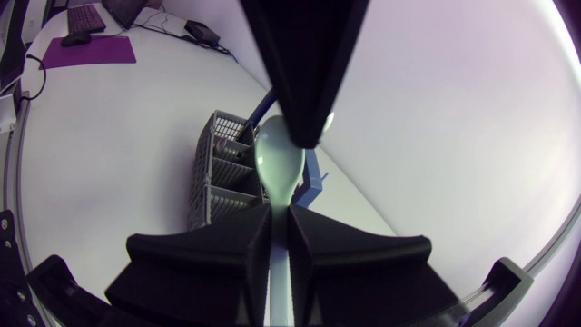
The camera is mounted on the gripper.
distance from camera to the spot at pixel column 279, row 238: 3.7 inches
measured depth of the spot at pixel column 208, row 171: 9.6 inches
depth offset the spot at pixel column 143, row 182 relative to the spot at pixel column 281, row 219: 7.6 inches
sensor-to-spot at pixel column 241, row 64 distance: 37.8 inches
camera-to-spot at pixel column 390, row 124 distance: 25.1 inches
the spot at pixel column 224, row 113 depth: 13.9 inches
Euclidean distance the spot at pixel column 279, row 238 to the spot at pixel column 390, row 124: 26.6 inches
